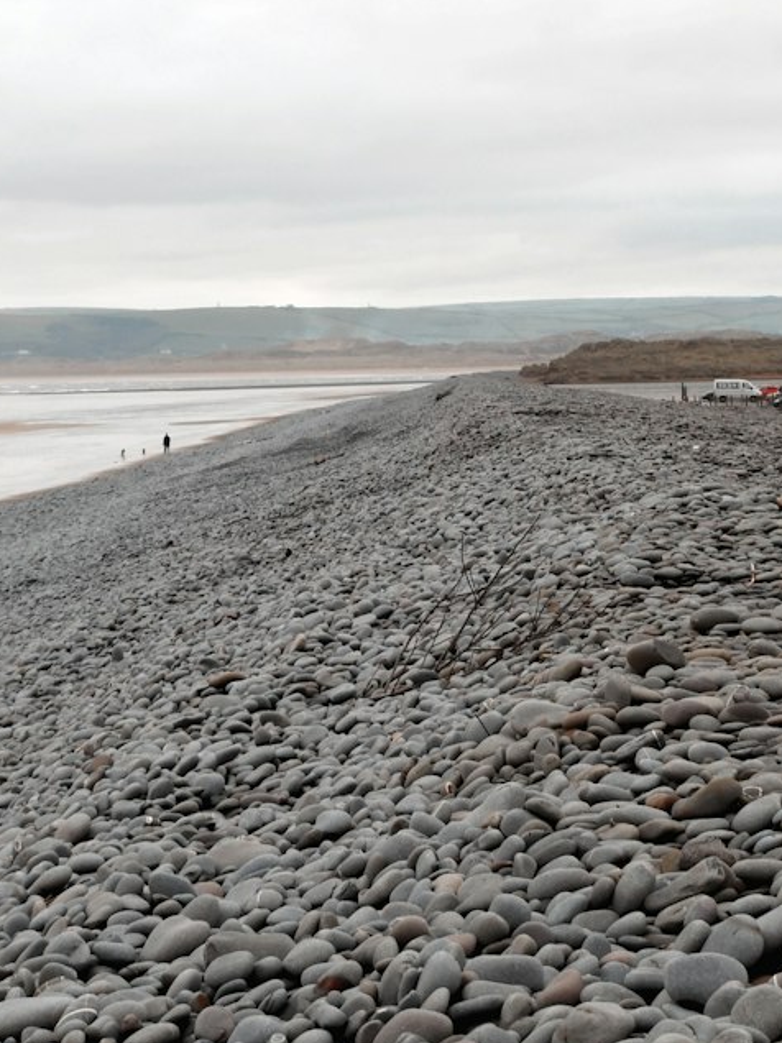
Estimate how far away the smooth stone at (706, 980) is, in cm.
466.0
